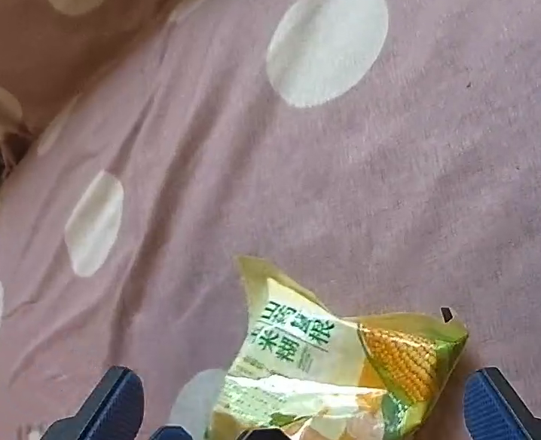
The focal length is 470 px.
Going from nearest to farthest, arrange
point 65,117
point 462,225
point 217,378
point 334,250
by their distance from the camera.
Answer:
1. point 462,225
2. point 334,250
3. point 217,378
4. point 65,117

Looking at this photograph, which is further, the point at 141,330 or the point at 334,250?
the point at 141,330

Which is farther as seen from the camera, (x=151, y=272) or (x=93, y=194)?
(x=93, y=194)

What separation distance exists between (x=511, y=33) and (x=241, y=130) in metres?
0.136

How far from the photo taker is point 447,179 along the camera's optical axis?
155mm

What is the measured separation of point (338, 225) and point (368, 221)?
13 mm

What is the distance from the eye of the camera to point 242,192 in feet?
0.717

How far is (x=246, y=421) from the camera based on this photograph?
13.7cm

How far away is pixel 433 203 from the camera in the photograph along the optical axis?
0.157 meters

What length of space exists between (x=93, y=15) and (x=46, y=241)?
0.216 meters

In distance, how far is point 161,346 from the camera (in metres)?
0.228

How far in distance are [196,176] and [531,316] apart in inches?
6.97

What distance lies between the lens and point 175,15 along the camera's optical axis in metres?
0.331

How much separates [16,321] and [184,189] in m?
0.226

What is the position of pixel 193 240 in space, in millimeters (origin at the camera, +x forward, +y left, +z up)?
(232, 39, -10)

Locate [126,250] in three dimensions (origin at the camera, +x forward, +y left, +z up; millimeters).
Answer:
(268, 86, -17)

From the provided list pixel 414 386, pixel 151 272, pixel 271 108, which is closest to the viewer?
pixel 414 386

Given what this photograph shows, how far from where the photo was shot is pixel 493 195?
143 mm

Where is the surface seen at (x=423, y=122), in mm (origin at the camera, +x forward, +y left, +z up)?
(168, -58, 38)

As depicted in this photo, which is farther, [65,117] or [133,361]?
[65,117]

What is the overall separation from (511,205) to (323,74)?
10.8 cm

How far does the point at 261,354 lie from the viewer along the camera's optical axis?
0.500 ft

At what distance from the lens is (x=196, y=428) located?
19.9 cm
